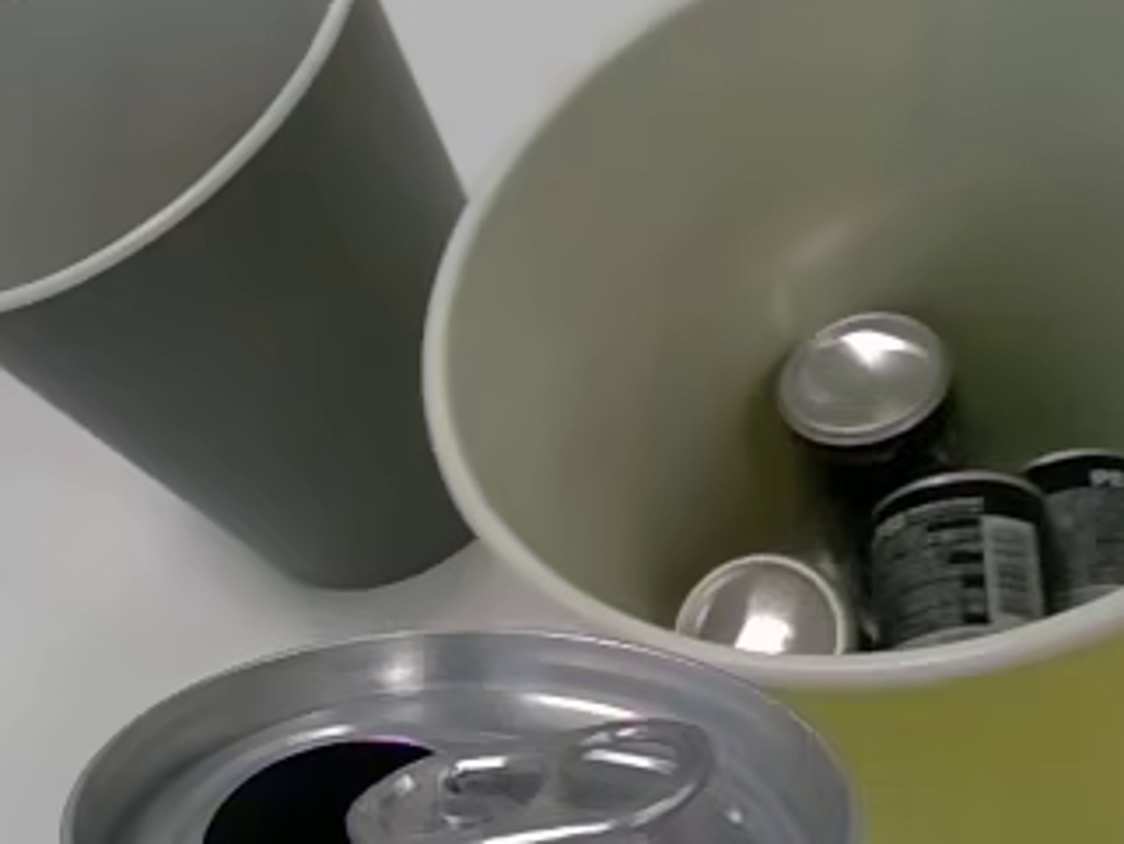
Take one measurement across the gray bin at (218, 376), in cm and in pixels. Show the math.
Physical span: about 17.5 cm
Edges: (92, 433), (384, 13)
Span in the image = sqrt((384 - 92)^2 + (433 - 13)^2) = 512 px
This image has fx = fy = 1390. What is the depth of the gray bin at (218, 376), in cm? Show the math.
Depth = focal length * physical span / span in the image = 1390 * 17.5 / 512 = 47.5 cm
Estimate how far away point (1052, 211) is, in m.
0.378
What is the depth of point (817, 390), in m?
0.415
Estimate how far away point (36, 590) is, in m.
0.690
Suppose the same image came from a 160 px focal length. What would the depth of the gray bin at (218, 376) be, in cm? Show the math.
Depth = focal length * physical span / span in the image = 160 * 17.5 / 512 = 5.5 cm
